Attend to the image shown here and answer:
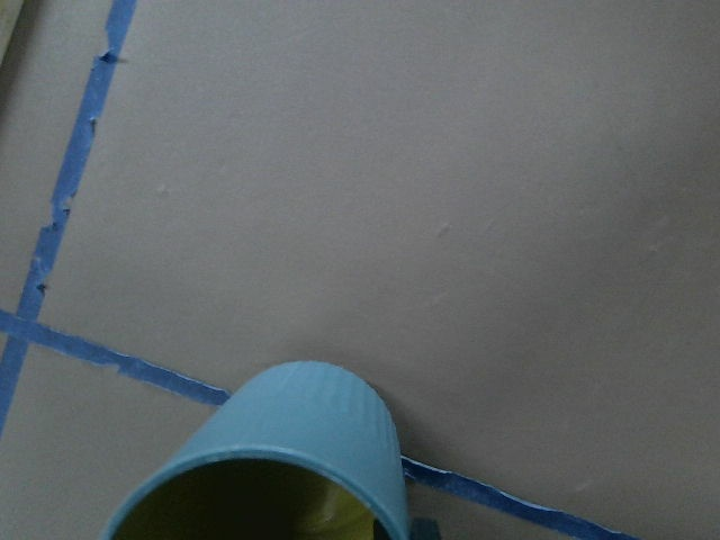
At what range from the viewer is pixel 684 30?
0.725ft

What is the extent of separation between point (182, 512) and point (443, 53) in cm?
20.4

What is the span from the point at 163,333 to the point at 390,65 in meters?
0.154

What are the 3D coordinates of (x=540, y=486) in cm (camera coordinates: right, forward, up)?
(8.1, 23.4, -9.8)

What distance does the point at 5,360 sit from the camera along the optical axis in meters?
0.234

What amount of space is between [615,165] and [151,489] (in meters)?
0.216

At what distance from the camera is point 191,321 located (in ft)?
0.760

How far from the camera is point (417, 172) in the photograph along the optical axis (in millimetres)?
226

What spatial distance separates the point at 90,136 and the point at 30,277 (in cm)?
6.8

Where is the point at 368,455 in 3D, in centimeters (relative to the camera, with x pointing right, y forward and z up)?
(0.2, 15.6, -5.6)

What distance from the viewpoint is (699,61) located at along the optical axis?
0.222 m

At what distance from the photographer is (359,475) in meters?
0.140

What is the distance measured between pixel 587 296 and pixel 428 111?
107 millimetres

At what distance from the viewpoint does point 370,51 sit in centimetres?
22.4

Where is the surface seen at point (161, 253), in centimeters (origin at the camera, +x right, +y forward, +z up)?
(-8.8, 23.0, 0.6)

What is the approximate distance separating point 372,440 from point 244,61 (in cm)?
16.5

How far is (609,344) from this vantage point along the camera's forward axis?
0.230 metres

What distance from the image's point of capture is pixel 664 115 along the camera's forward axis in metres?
0.223
